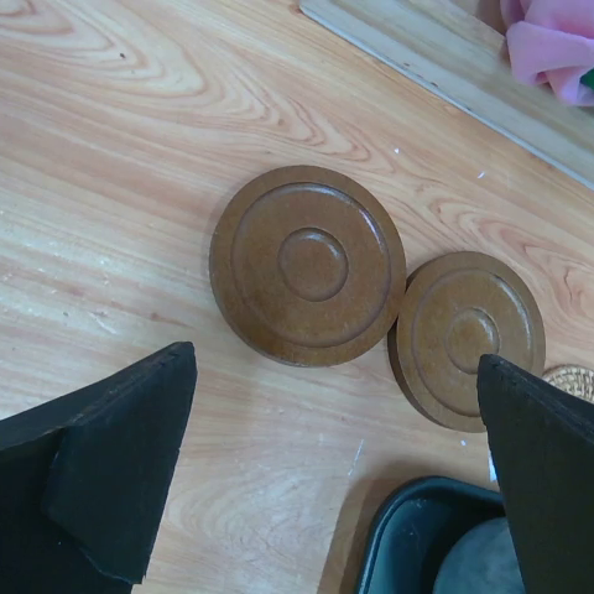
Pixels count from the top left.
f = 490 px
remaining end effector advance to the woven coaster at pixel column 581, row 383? 8.9 cm
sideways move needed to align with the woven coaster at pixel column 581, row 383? 16.4 cm to the right
